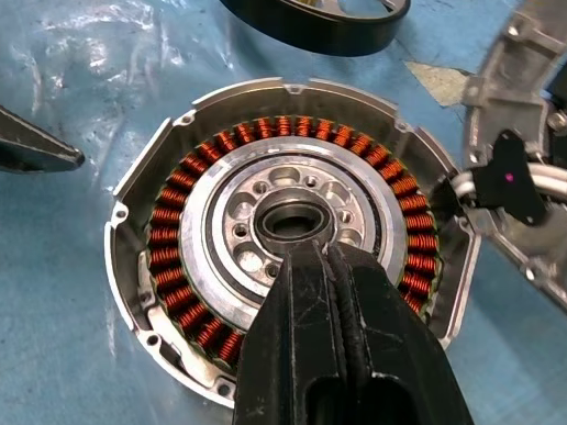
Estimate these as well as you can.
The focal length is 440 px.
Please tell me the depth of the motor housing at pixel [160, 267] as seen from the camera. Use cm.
11.0 centimetres
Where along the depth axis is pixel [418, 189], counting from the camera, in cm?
12.2 centimetres
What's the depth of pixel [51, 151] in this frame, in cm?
10.6 centimetres
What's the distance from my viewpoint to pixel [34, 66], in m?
0.174 metres
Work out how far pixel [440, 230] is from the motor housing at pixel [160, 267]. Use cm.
7.4 centimetres
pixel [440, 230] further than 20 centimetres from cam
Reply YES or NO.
NO
